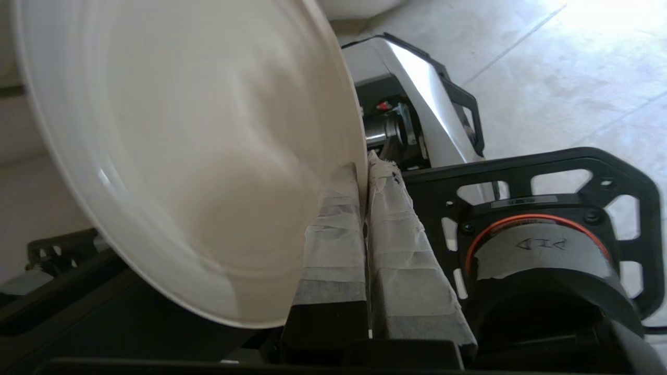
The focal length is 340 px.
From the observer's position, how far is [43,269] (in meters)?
0.516

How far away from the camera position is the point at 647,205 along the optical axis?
23.5 cm

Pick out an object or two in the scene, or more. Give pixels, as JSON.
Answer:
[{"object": "plate", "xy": [182, 157]}]

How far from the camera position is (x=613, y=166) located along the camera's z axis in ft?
0.765

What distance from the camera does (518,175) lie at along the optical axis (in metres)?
0.256
